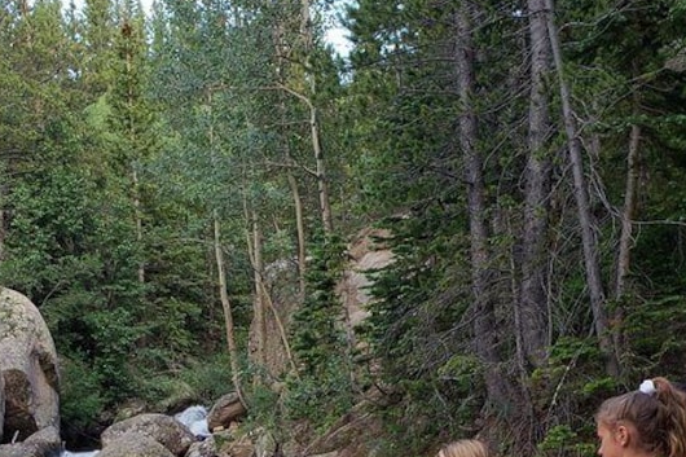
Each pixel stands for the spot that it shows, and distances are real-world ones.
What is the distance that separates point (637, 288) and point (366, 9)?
156 inches

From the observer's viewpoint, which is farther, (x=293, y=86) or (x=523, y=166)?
(x=293, y=86)

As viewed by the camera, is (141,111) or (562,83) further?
(141,111)

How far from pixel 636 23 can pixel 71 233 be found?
20.3 meters

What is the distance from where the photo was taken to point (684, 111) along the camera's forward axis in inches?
245

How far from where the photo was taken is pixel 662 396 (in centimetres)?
247

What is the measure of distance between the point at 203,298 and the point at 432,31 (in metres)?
20.1

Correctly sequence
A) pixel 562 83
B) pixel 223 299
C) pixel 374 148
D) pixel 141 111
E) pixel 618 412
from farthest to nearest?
pixel 141 111, pixel 223 299, pixel 374 148, pixel 562 83, pixel 618 412

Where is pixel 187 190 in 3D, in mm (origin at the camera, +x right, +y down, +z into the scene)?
(-3546, -853, 16366)

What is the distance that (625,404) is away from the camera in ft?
7.93

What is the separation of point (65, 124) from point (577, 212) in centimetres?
2118

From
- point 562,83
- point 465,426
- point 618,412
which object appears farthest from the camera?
point 465,426

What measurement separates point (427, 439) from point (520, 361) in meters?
1.90

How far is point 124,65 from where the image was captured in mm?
25627

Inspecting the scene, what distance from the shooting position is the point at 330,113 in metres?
13.9

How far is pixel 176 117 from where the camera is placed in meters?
17.1

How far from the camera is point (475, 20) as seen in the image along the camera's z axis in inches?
311

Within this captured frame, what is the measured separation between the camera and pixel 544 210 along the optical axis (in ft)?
21.0

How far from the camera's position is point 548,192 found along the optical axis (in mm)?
7067

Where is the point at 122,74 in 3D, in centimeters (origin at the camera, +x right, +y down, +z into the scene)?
(-781, -544, 2552)

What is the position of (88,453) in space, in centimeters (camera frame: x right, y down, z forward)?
(-592, 524, 1624)

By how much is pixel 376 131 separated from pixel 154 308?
1766 cm

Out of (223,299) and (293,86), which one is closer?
(293,86)
